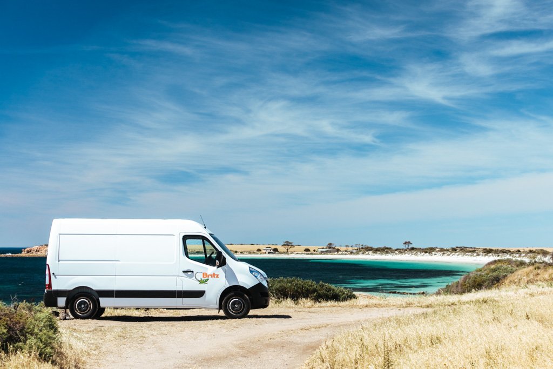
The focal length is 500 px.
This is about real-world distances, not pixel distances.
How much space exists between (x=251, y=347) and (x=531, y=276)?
2300 cm

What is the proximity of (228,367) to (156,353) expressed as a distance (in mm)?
1967

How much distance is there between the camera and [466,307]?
50.9 ft

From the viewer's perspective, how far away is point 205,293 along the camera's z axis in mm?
14875

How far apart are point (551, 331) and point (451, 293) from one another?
25065 mm

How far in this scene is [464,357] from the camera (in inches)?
313

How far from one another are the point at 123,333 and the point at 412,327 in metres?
6.88

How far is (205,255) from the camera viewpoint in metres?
15.3

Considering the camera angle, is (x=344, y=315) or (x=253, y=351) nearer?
(x=253, y=351)

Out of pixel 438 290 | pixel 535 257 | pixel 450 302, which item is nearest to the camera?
pixel 450 302

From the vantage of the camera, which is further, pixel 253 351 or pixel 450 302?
pixel 450 302

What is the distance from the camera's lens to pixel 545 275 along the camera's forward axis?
27719 millimetres

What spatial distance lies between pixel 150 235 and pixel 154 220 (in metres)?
0.47

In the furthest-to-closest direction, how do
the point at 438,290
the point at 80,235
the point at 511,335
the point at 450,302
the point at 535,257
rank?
the point at 535,257 > the point at 438,290 > the point at 450,302 > the point at 80,235 > the point at 511,335

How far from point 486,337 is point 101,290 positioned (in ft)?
34.9

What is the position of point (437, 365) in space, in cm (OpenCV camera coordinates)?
(249, 280, 771)

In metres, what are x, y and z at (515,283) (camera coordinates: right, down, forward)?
(13.69, 5.69, 28.52)

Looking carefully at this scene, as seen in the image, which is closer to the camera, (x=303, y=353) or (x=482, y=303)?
(x=303, y=353)

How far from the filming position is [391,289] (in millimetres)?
45219

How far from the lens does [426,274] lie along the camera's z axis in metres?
73.1

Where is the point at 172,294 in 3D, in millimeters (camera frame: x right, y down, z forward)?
(-3090, 3242, 14719)

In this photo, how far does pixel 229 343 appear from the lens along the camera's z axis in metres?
11.4

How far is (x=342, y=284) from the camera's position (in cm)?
5122
